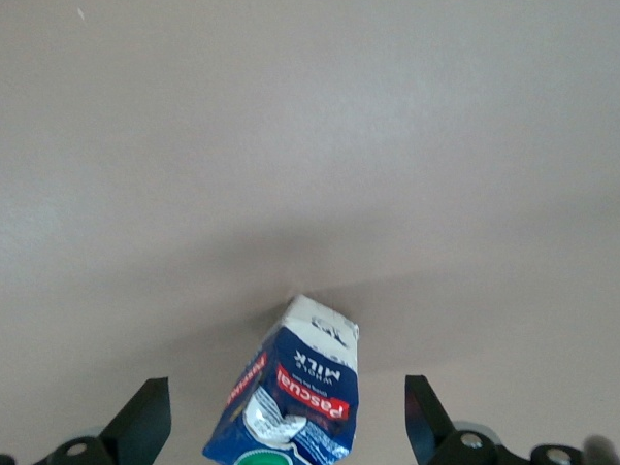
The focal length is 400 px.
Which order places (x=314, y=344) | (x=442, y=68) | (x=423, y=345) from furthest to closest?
(x=423, y=345), (x=442, y=68), (x=314, y=344)

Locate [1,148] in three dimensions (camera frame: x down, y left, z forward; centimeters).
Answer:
(-8.3, 30.5, 39.5)

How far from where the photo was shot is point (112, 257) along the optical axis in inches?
16.06

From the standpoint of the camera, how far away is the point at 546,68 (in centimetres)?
37.7

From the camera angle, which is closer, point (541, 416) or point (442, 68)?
point (442, 68)

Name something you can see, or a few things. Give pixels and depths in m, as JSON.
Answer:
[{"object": "milk", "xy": [296, 397], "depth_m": 0.244}]

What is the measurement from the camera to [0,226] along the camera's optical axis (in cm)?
40.5

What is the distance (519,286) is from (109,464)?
407mm

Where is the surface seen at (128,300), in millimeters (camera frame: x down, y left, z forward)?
(71, 188, 414)

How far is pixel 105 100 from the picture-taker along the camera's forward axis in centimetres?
38.7

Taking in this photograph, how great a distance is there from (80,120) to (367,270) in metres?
0.319

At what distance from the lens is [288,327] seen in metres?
0.328

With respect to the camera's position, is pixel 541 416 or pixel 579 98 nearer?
pixel 579 98

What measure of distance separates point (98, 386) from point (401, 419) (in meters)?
0.330

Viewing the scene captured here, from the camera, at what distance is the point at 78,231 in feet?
1.329

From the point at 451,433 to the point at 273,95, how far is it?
34.0 cm

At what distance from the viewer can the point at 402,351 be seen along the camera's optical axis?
0.417m

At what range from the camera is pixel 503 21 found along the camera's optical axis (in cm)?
37.2
